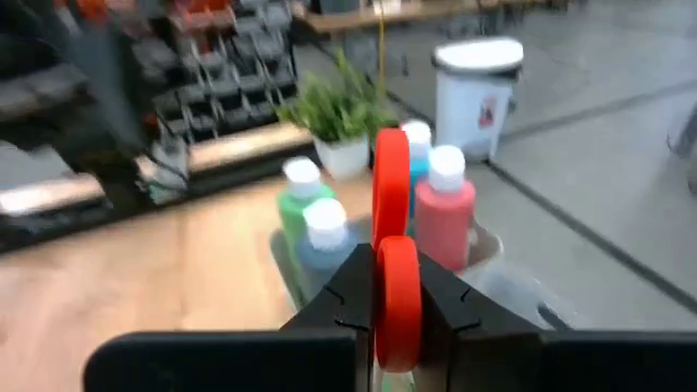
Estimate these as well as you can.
- the spot at x=8, y=138-the spot at x=212, y=52 closer to camera: The spot at x=8, y=138
- far object the spot at x=590, y=143 vs the spot at x=621, y=208: The spot at x=590, y=143
- lens-to-spot at x=565, y=217 distance: 1.68 m
- more distant: the spot at x=541, y=213 or the spot at x=670, y=156: The spot at x=670, y=156
- d(the spot at x=590, y=143, the spot at x=212, y=52): 2.32 m
- spatial distance the spot at x=565, y=217 to the spot at x=670, y=156: 0.94 m
